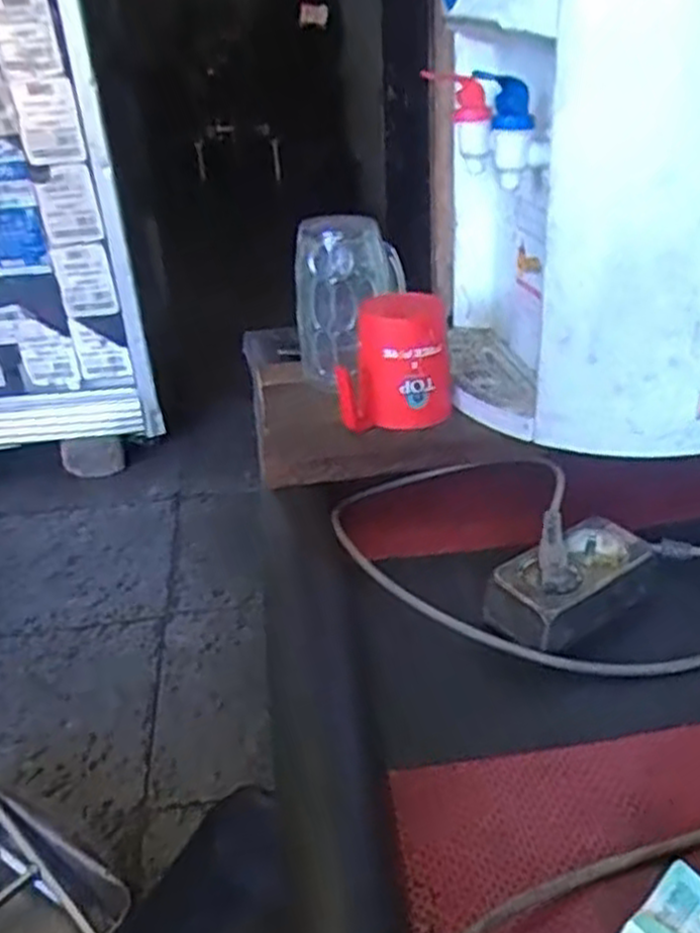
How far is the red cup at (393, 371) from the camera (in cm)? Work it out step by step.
Edge pixels: (393, 292), (393, 430)
True size ≈ 10.3 cm
Size in pixels = 430 − 292 = 138 px
Focal length ≈ 790 px
Distance = focal length × true size ÷ size in pixels = 790 × 10.3 ÷ 138 = 59.0 cm
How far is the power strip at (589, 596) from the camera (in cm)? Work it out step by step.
Edge pixels: (494, 629), (642, 539)
True size ≈ 11.0 cm
Size in pixels = √((642 − 494)² + (629 − 539)²) = 173 px
Distance = focal length × true size ÷ size in pixels = 790 × 11.0 ÷ 173 = 50.2 cm
